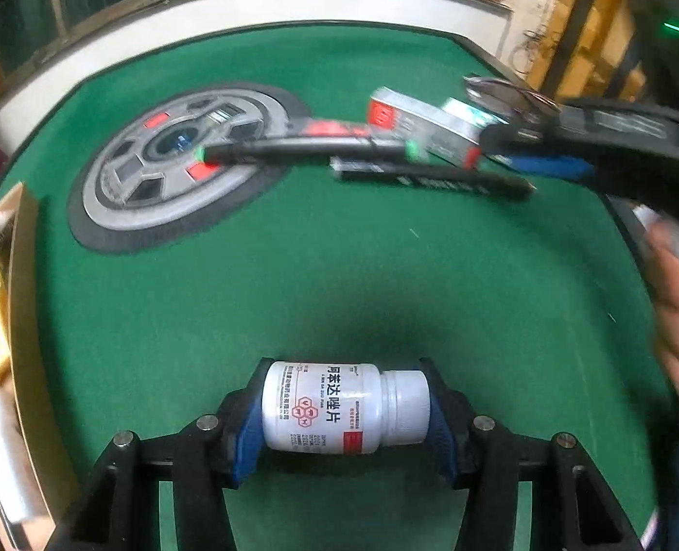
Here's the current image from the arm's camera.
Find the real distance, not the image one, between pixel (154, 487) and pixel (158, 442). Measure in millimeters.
Just about 15 mm.
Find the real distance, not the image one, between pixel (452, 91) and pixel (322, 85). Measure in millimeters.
Just about 145 mm.
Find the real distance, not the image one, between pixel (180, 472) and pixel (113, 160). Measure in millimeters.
Just about 265 mm.
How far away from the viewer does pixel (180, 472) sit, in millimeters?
52 mm or so.
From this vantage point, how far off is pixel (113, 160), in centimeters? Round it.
20 cm or so.
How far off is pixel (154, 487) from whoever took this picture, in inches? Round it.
Approximately 2 in.
